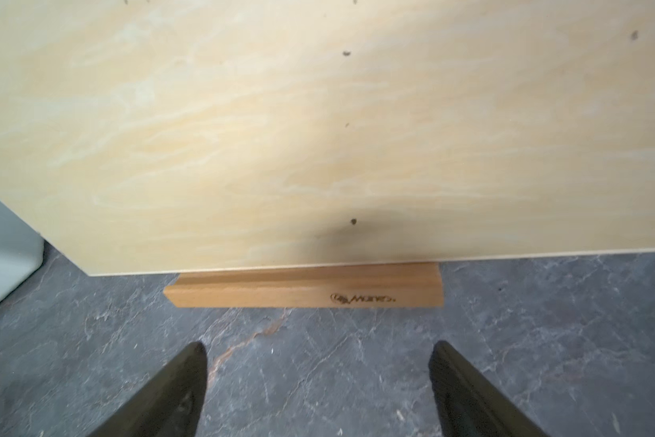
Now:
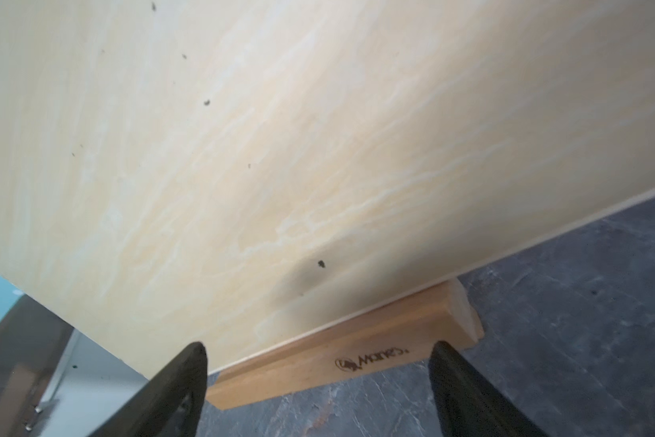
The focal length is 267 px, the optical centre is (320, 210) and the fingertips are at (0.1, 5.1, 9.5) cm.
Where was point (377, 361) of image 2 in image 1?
[367, 302]
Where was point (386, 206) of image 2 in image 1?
[434, 202]
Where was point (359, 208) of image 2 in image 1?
[414, 196]
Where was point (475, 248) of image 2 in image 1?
[468, 249]
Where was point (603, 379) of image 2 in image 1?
[486, 337]
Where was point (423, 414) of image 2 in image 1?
[365, 338]
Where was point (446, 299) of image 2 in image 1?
[435, 274]
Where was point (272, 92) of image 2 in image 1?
[413, 82]
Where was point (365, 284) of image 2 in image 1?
[378, 246]
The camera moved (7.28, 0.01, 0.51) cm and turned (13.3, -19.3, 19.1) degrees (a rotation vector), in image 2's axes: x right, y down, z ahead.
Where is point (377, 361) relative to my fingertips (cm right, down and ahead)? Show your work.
Match in image 1: (367, 302)
Lens distortion: small
Corrected for the turn = (367, 302) rotated by (-13.3, 19.3, -19.1) degrees = (531, 355)
Parallax in x = 531 - 377 = 154 px
Pixels from centre = 531 - 320 = 211 px
Depth = (focal length × move right - pixels from centre × move ahead) / parallax = (267 × 7.28 - 211 × 0.51) / 154 = (1943.76 - 107.61) / 154 = 1836.15 / 154 = 11.9 cm
Right of the camera ≈ 2.6 cm
Down from the camera ≈ 6.3 cm
Offset = (right, down, depth) - fingertips = (2.6, 6.3, 11.9) - (0.1, 5.1, 9.5) = (2.5, 1.2, 2.4) cm
Would closing now pinch that exact spot? no
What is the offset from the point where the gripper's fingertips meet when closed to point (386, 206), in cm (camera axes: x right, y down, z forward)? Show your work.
Match in image 1: (434, 202)
Lens distortion: small
Corrected for the turn = (434, 202) rotated by (-13.3, 19.3, -19.1) degrees = (562, 206)
Parallax in x = 562 - 386 = 176 px
Pixels from centre = 562 - 320 = 242 px
Depth = (focal length × move right - pixels from centre × move ahead) / parallax = (267 × 7.28 - 242 × 0.51) / 176 = (1943.76 - 123.42) / 176 = 1820.34 / 176 = 10.3 cm
Right of the camera = (x - centre x) × depth / focal length = (386 - 320) × 10.3 / 267 = 2.5 cm
Down from the camera = (y - centre y) × depth / focal length = (206 - 210) × 10.3 / 267 = -0.2 cm
Offset = (right, down, depth) - fingertips = (2.5, -0.2, 10.3) - (0.1, 5.1, 9.5) = (2.4, -5.3, 0.8) cm
Would closing now pinch that exact spot? no
